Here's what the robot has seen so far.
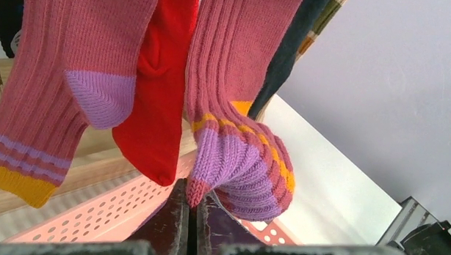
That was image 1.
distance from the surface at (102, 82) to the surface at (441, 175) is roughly 79.3 cm
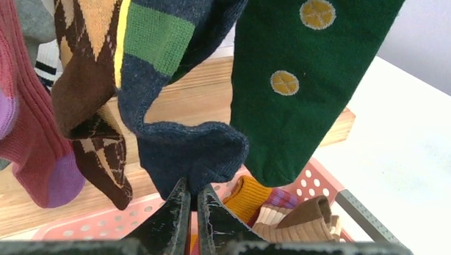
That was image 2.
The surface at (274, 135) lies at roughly 18.0 cm from the camera.
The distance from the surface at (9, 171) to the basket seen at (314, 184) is 38.6 cm.
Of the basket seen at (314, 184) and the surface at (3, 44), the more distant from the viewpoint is the basket seen at (314, 184).
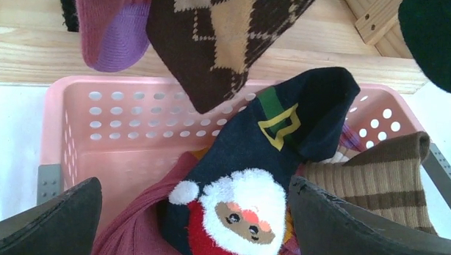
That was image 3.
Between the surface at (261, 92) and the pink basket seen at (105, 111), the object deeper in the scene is the surface at (261, 92).
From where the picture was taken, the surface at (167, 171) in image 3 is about 27.1 cm away.
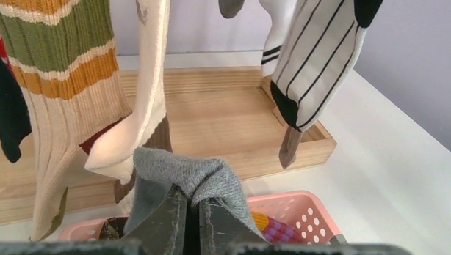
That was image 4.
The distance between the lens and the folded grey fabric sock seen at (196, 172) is 11.5 cm.
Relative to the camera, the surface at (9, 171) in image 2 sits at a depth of 39.0 cm.
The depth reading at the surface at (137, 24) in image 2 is 9.7 cm.
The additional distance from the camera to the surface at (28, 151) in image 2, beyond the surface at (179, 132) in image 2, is 7.8 cm.
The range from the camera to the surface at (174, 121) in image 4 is 55.2 cm.
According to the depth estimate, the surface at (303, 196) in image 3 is 12.9 cm from the camera.
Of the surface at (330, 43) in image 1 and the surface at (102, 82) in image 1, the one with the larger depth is the surface at (330, 43) in image 1.
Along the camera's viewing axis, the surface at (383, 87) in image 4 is 86.9 cm out.
